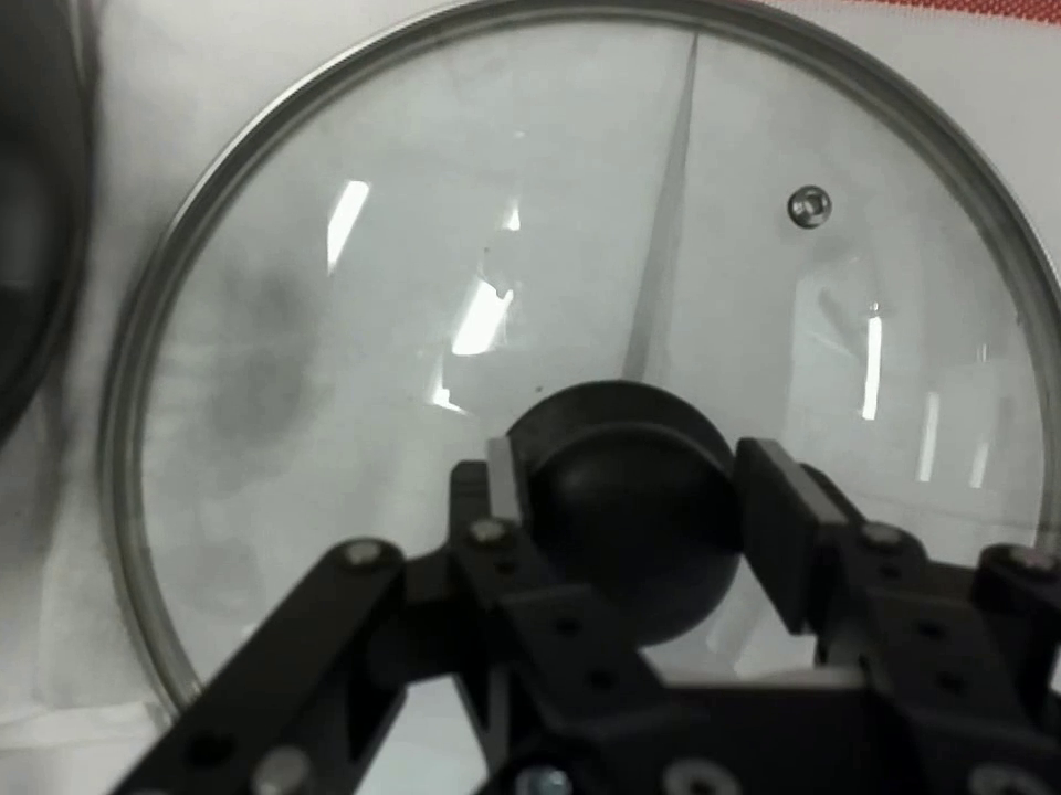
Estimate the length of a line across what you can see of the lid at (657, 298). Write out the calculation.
Real size ≈ 23.4 cm
Edges: (110, 389), (1034, 236)
Size in pixels = sqrt((1034 - 110)^2 + (389 - 236)^2) = 937 px
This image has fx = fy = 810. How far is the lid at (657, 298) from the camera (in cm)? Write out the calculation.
Depth = focal length * real size / size in pixels = 810 * 23.4 / 937 = 20.2 cm
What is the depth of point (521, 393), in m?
0.214
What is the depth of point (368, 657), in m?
0.105
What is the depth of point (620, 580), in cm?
16.3
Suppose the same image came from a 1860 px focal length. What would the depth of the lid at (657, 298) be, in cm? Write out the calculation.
Depth = focal length * real size / size in pixels = 1860 * 23.4 / 937 = 46.5 cm
